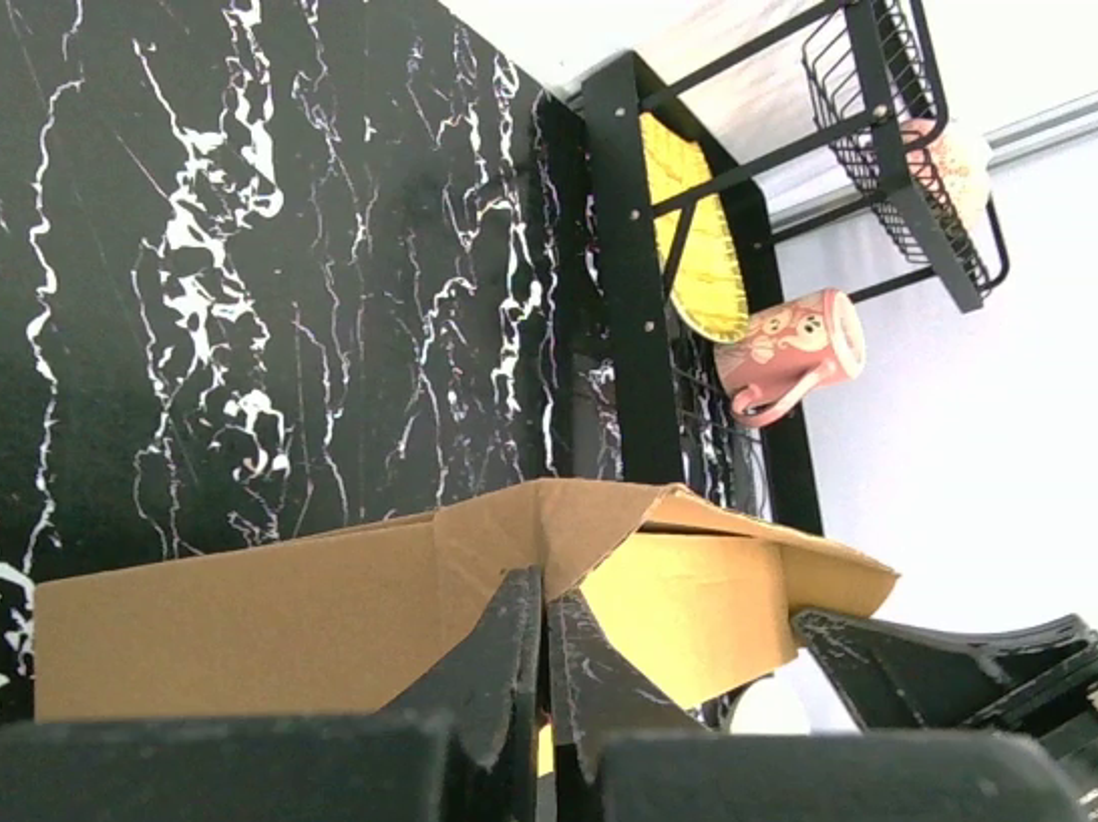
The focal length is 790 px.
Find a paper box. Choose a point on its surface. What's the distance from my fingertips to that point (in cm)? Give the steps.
Where the fingertips would meet: at (549, 591), depth ~ 14.9 cm
Paper box: at (322, 624), depth ~ 18.6 cm
Ahead = object depth - fingertip depth = 18.6 - 14.9 = 3.7 cm
Right of the fingertips ~ -5.4 cm
Down from the fingertips ~ 1.3 cm
Straight-line distance = sqrt(ahead**2 + right**2 + down**2) = sqrt(3.7**2 + (-5.4)**2 + 1.3**2) = 6.7 cm
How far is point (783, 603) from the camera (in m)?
0.365
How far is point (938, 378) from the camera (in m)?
0.773
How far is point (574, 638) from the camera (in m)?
0.106
